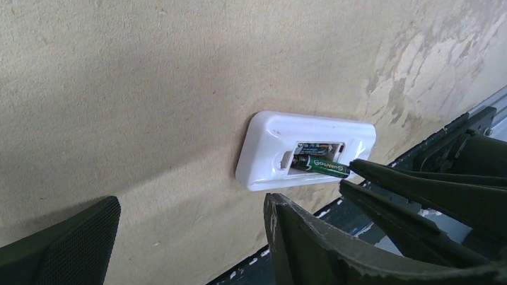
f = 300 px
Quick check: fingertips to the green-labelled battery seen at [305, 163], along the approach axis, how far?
44 mm more.
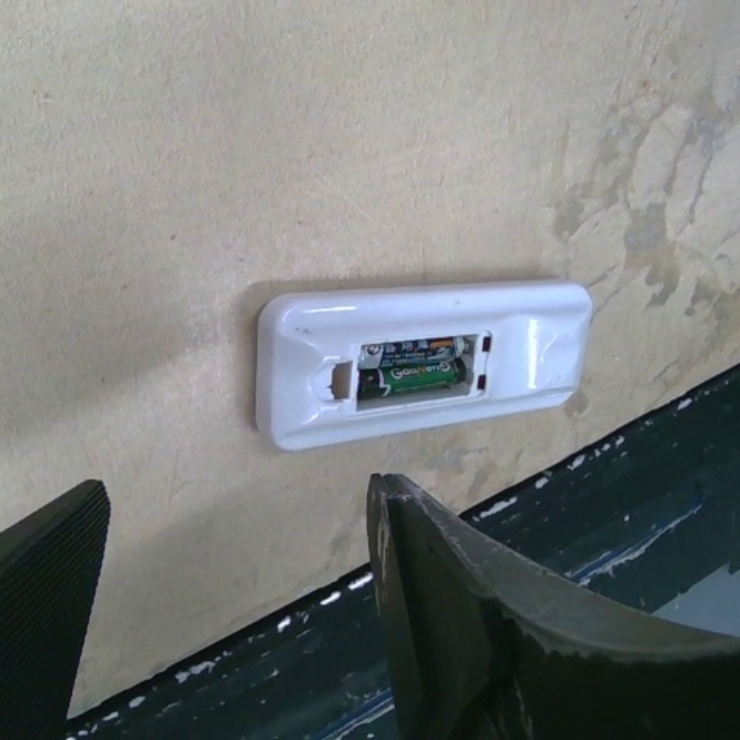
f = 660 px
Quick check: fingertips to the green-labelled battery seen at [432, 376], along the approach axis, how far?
66 mm more.
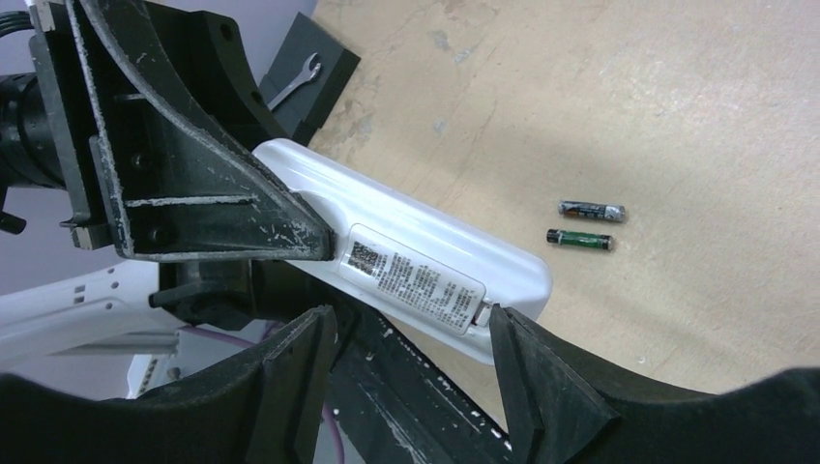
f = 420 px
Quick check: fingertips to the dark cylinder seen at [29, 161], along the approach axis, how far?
66 mm more.
